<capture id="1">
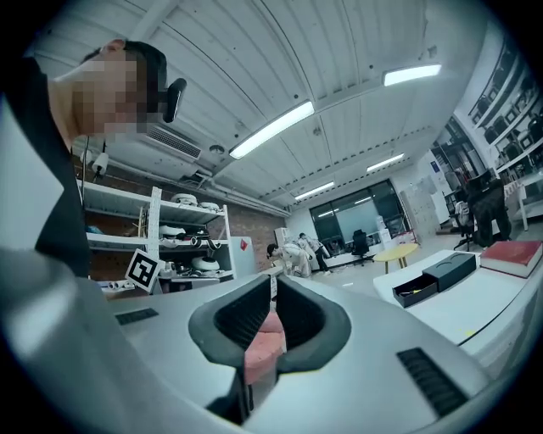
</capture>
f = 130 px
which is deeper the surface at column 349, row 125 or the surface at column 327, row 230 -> the surface at column 327, row 230
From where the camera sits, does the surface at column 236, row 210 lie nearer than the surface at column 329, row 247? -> yep
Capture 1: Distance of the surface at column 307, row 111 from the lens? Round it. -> 1.2 meters
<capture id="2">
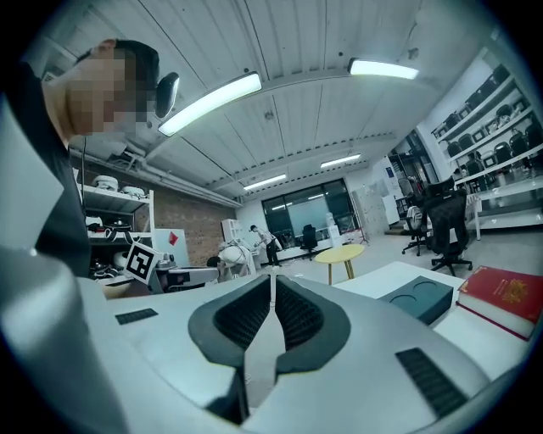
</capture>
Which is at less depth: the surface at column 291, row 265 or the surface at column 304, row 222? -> the surface at column 291, row 265
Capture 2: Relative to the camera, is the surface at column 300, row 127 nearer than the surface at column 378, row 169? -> yep
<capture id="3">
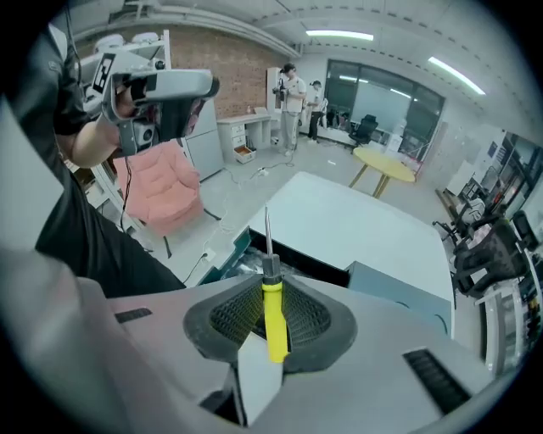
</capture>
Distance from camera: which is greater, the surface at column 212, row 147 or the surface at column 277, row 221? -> the surface at column 212, row 147
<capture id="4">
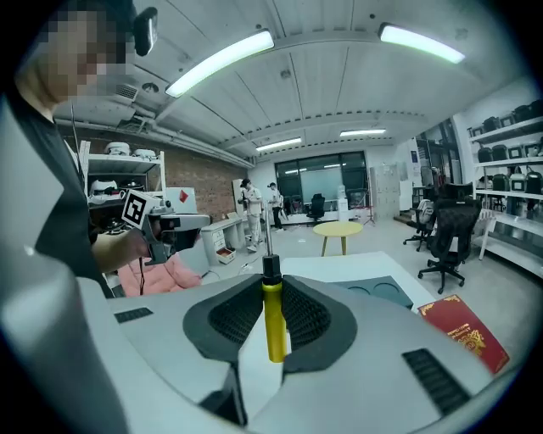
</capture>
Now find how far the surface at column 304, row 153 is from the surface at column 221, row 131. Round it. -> 3.0 meters
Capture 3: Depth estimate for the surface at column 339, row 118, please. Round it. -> 3.3 meters
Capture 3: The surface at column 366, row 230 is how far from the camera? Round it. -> 0.3 meters
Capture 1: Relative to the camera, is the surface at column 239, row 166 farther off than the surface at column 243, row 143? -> yep
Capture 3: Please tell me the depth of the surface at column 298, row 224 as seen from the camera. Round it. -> 0.3 meters
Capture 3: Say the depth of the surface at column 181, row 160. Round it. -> 1.0 meters
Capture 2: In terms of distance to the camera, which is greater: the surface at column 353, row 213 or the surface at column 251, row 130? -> the surface at column 353, row 213
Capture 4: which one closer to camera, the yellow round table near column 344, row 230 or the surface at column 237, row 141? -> the yellow round table near column 344, row 230
